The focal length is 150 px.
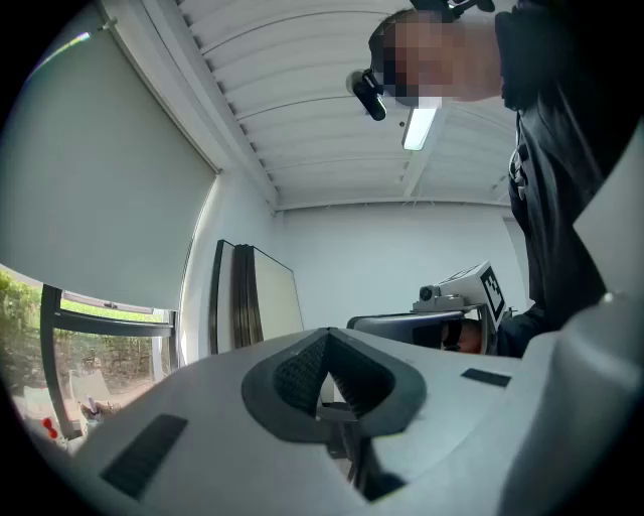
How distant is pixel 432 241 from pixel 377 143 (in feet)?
4.895

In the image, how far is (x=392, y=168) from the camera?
1704 millimetres

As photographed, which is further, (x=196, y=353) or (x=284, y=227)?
(x=284, y=227)

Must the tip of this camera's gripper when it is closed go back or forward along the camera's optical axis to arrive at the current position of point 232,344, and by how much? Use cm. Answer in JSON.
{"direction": "forward", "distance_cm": 81.2}

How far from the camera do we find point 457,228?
6.276 feet

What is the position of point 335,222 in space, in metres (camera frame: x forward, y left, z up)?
(2.149, -0.169, 0.505)

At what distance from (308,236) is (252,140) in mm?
1374

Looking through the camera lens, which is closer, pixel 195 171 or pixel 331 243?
pixel 195 171

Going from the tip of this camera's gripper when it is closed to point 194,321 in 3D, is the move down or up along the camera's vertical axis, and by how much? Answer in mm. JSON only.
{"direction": "down", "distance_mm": 406}

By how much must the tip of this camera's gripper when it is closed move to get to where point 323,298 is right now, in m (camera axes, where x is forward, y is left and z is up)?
(1.713, 0.013, -0.458)

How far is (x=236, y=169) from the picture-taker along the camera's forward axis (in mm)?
1334

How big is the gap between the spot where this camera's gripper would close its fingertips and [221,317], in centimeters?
115.7

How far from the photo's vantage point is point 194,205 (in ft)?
3.446

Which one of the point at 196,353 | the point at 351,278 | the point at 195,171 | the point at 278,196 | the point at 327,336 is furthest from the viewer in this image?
the point at 278,196

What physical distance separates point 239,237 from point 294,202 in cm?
105.6

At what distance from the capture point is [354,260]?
1934 mm

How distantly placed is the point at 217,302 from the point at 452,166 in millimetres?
2983

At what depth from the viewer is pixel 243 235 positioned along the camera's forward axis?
57.38 inches

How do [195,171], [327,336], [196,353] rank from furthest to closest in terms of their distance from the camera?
[195,171]
[196,353]
[327,336]

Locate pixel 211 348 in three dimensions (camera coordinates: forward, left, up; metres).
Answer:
(0.823, 0.781, -0.635)

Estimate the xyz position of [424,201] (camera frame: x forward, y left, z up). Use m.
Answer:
(2.002, -1.533, 0.861)

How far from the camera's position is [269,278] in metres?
1.316

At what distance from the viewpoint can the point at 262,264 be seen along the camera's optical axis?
125.6cm

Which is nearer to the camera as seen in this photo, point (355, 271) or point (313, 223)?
point (355, 271)

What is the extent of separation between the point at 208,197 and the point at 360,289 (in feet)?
6.384

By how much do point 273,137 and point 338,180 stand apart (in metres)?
0.972

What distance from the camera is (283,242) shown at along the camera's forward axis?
213.2cm
